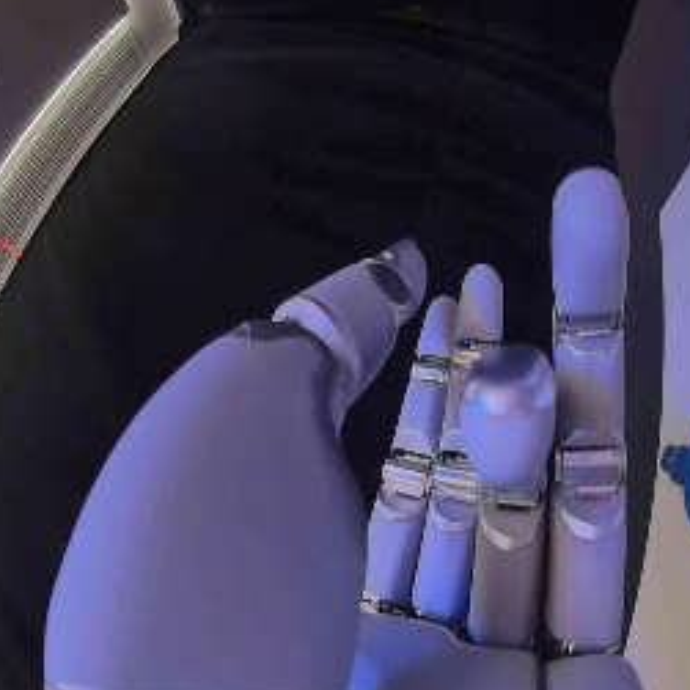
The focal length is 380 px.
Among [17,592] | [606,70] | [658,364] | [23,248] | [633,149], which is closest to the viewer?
[658,364]

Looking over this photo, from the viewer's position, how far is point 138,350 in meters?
0.77

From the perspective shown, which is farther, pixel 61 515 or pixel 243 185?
pixel 243 185

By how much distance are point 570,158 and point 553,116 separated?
12.0cm

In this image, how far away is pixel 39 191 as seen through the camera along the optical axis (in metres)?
1.14

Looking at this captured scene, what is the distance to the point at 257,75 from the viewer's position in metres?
1.09

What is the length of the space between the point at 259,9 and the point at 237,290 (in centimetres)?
108.8

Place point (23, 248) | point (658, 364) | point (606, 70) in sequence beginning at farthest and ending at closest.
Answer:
point (23, 248)
point (606, 70)
point (658, 364)

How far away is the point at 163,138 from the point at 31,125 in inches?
26.66

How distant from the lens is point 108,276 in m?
0.89

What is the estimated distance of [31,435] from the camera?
0.74 meters

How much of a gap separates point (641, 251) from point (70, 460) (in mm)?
1067

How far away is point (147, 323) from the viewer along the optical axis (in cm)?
79.5

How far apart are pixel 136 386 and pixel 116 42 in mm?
1483

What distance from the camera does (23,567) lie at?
0.61 metres

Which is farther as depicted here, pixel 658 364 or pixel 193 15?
pixel 193 15

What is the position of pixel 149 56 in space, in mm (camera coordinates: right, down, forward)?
(-913, -1130, 1459)

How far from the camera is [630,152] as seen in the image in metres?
0.40

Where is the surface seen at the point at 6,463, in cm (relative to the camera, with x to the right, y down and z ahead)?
(-90.2, 22.7, 72.1)

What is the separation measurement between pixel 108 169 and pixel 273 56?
0.65 m

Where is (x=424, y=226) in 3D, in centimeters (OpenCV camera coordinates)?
(16.0, -19.3, 73.5)

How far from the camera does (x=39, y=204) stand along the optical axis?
44.96 inches

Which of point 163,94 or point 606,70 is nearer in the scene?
point 606,70
